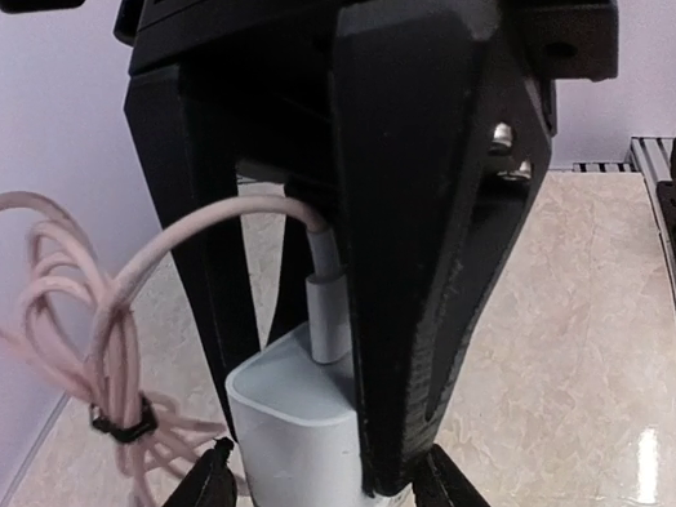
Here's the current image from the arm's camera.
### I'm checking: the white charger located at column 296, row 445 further than 6 inches from the camera? Reply YES or NO.
NO.

### What's the range from the camera to point column 631, row 441, in inches? Round it.
12

### How much distance separates the camera from point column 645, row 450, in inches? Round it.
12

### Can you estimate how far the white charger located at column 296, row 445 is from point column 645, row 450, in inches? Round it.
15

### what is distance of point column 416, row 471 to the camera
Use inches. Round it.
3

### What margin of depth does point column 47, row 72 have over point column 421, row 97, in inches? Round it.
18

### what's the real distance point column 421, row 97 to point column 31, row 489
Use inches. Round it.
25

